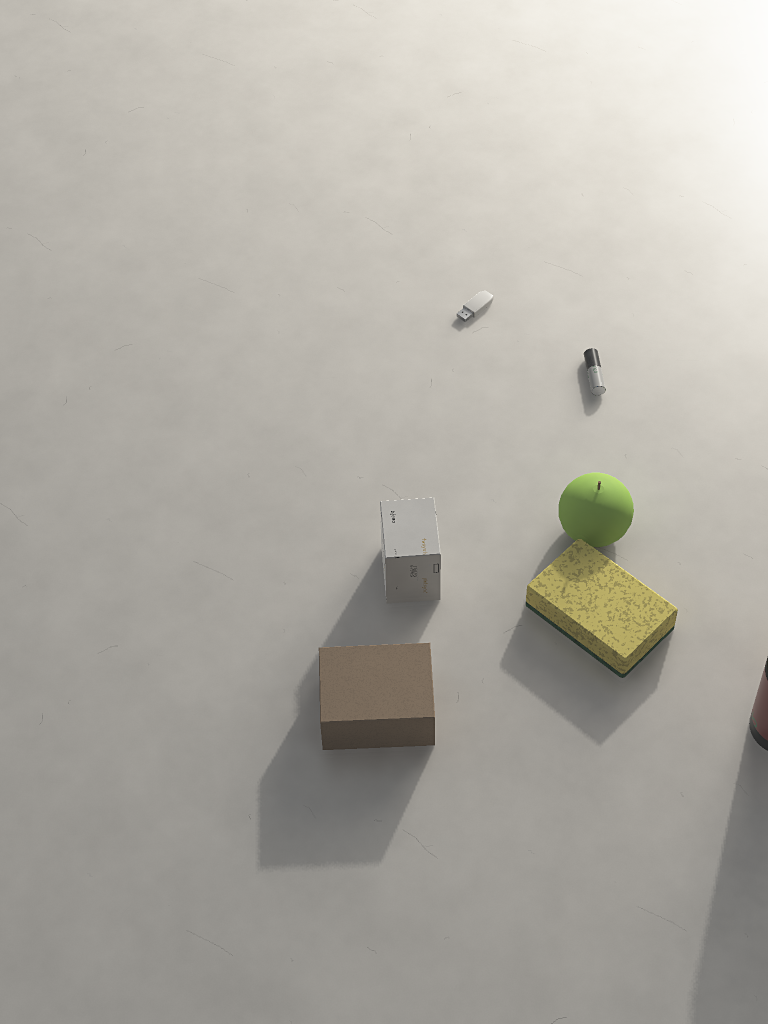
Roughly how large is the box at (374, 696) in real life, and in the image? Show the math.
Physical size ≈ 9.4 cm
Edge pixels: (320, 698), (433, 694)
Apparent size = √((433 − 320)² + (698 − 694)²) = 113 px
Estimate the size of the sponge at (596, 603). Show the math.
Physical size ≈ 11.7 cm
Edge pixels: (548, 567), (654, 647)
Apparent size = √((654 − 548)² + (647 − 567)²) = 133 px
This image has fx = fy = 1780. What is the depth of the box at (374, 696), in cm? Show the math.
Depth = focal length × physical size ÷ apparent size = 1780 × 9.4 ÷ 113 = 148.1 cm
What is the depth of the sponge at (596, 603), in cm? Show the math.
Depth = focal length × physical size ÷ apparent size = 1780 × 11.7 ÷ 133 = 156.6 cm
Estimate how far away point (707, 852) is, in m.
1.449
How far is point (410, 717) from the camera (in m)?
1.475
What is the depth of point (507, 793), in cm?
148.4
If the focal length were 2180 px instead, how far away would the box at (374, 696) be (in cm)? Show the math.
Depth = focal length × physical size ÷ apparent size = 2180 × 9.4 ÷ 113 = 181.3 cm
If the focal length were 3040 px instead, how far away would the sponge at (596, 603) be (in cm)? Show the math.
Depth = focal length × physical size ÷ apparent size = 3040 × 11.7 ÷ 133 = 267.4 cm
